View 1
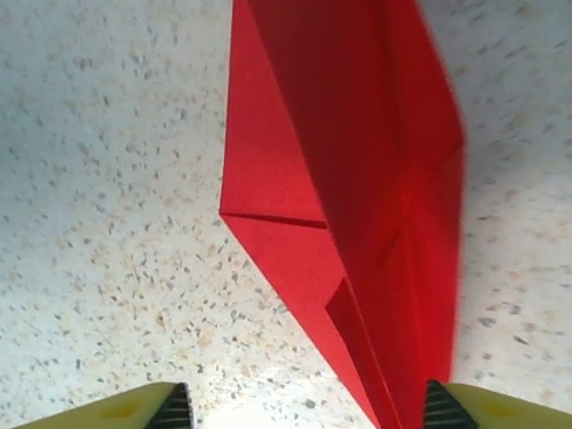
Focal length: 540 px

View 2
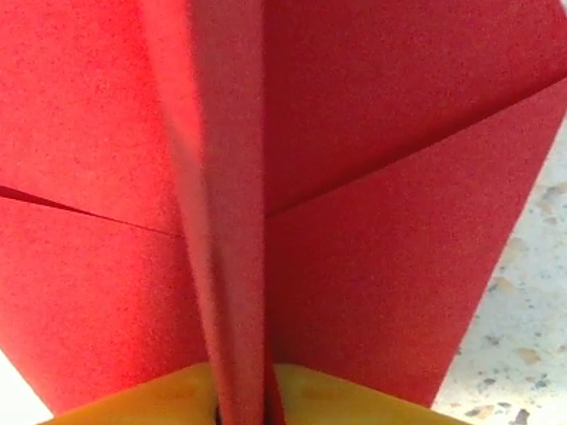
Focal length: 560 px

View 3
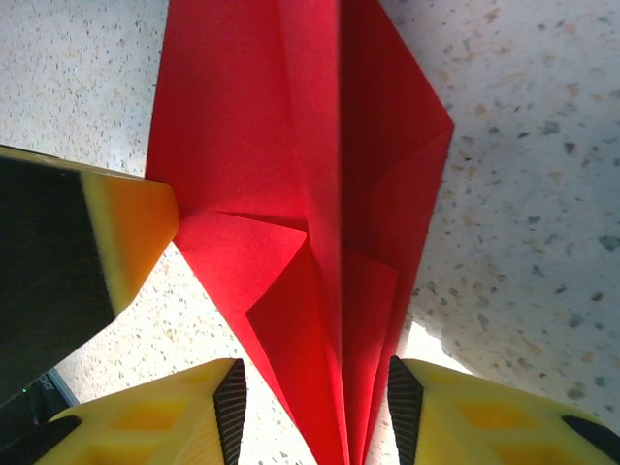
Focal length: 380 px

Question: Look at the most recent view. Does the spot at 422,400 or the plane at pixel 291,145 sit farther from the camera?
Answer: The plane at pixel 291,145.

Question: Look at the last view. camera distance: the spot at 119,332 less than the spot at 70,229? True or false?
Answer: False.

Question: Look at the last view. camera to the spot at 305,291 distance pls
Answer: 116 mm.

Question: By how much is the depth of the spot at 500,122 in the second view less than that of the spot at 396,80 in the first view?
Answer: 94 mm.

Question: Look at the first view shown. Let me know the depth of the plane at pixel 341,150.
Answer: 154 mm.

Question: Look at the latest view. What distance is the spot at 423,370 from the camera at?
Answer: 80 mm.

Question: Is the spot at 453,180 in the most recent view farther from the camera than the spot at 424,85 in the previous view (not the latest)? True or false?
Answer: True.

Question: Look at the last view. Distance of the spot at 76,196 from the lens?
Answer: 81 mm.

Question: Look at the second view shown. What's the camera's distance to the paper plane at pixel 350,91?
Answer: 76 mm.

